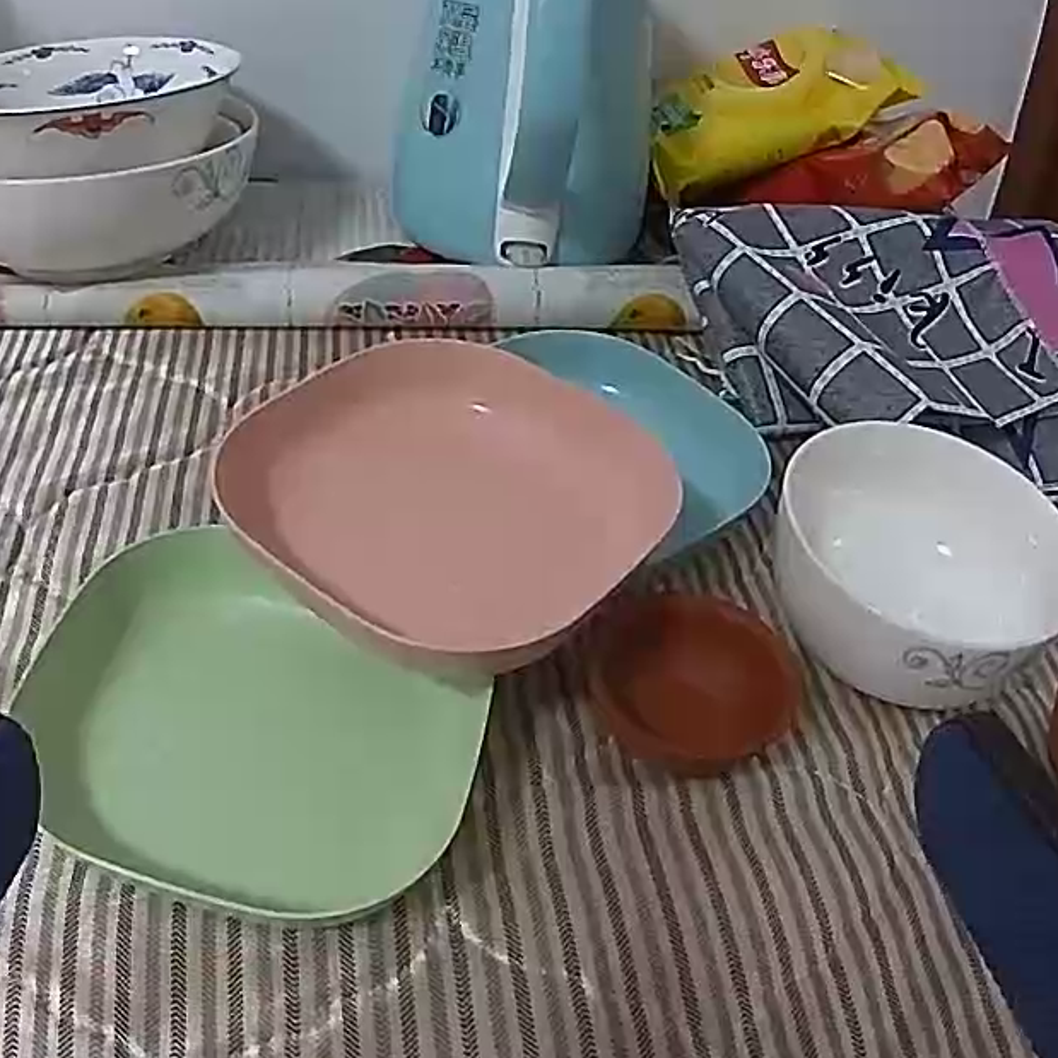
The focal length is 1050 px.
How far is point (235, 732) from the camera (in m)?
0.33
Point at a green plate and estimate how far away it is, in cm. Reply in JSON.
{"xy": [236, 754], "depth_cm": 31.8}
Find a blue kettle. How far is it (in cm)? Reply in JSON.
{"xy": [520, 152], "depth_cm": 48.3}
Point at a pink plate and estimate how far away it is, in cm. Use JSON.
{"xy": [445, 499], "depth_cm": 37.6}
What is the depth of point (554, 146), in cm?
47.6
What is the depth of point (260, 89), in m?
0.64
